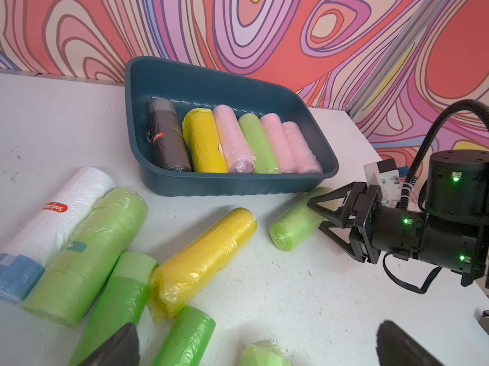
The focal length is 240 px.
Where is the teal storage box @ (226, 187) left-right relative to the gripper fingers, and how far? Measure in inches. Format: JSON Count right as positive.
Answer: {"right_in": -1.7}
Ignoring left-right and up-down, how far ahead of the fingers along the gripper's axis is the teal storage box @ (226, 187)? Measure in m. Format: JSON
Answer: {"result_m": 0.261}
